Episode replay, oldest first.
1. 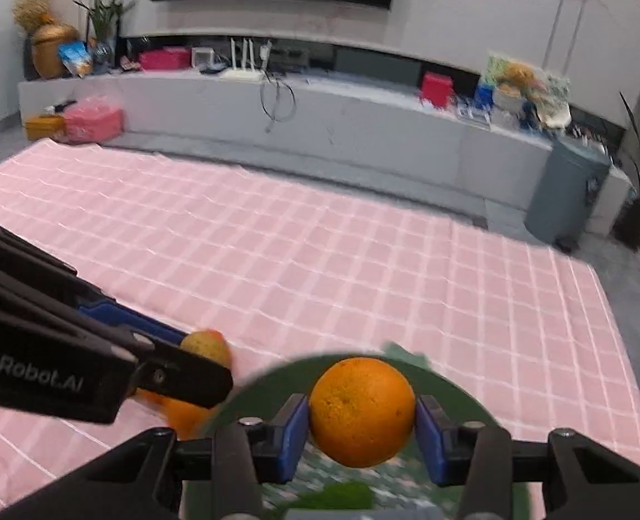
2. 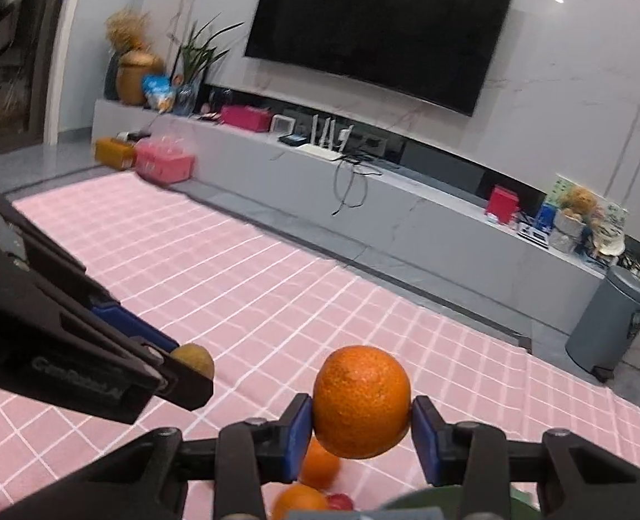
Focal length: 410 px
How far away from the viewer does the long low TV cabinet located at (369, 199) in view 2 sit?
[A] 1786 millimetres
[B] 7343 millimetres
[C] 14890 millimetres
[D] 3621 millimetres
[A] 1786 millimetres
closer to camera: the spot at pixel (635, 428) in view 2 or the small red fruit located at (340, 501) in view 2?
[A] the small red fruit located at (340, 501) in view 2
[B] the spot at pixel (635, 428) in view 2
[A] the small red fruit located at (340, 501) in view 2
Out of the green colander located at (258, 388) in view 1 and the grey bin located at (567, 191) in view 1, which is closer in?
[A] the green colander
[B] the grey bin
[A] the green colander
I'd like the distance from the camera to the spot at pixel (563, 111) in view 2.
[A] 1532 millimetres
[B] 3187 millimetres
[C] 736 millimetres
[A] 1532 millimetres
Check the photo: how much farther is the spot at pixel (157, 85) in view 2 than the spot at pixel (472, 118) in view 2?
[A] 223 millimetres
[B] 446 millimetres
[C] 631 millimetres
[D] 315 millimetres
[B] 446 millimetres
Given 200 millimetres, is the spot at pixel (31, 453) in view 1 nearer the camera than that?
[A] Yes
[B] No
[B] No
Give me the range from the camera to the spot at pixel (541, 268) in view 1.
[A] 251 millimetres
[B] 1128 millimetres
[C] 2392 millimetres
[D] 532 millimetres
[D] 532 millimetres
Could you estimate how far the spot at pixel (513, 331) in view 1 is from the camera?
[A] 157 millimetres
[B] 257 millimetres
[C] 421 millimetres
[C] 421 millimetres
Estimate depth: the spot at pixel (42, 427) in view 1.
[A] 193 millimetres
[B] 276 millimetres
[B] 276 millimetres
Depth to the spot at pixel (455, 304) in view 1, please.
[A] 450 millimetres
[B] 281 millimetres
[A] 450 millimetres
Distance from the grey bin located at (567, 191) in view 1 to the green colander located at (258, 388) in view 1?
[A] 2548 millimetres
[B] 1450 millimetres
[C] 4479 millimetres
[B] 1450 millimetres
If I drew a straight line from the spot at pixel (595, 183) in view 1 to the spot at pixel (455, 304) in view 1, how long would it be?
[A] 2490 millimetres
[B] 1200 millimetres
[B] 1200 millimetres
